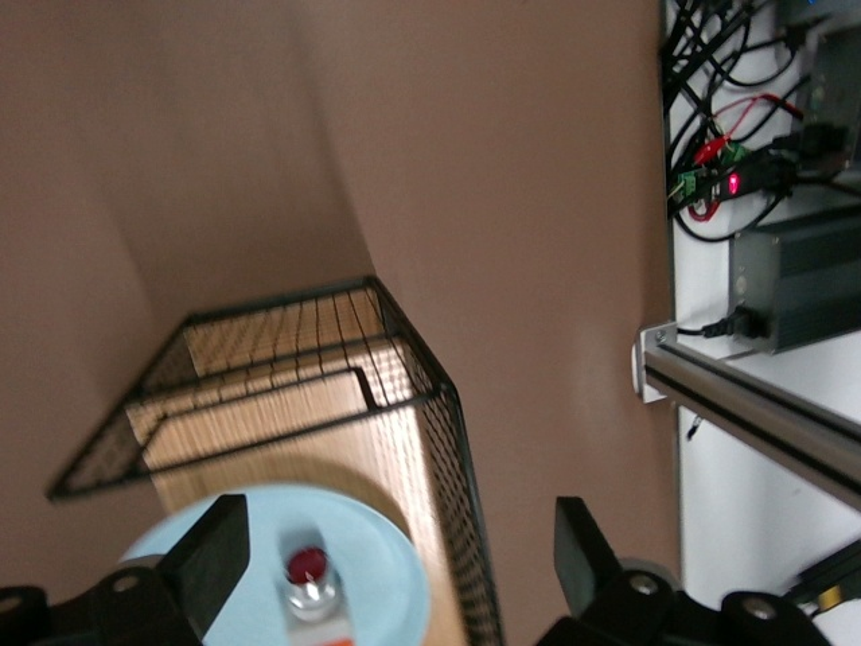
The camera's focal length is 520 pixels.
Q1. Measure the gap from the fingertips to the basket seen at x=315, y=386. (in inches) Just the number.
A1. 4.1

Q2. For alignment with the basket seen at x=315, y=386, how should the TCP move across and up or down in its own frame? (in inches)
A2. 1.9 left / 1.0 up

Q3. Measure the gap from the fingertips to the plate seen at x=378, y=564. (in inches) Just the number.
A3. 7.2

